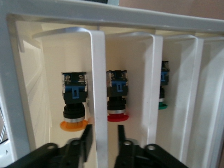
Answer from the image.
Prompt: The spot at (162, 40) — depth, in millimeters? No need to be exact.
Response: 145

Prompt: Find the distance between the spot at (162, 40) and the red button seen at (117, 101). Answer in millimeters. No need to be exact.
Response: 110

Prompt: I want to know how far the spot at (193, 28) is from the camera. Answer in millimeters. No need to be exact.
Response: 148

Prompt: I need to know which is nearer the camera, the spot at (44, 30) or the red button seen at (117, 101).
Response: spot at (44, 30)

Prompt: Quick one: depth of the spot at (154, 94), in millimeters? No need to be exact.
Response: 157

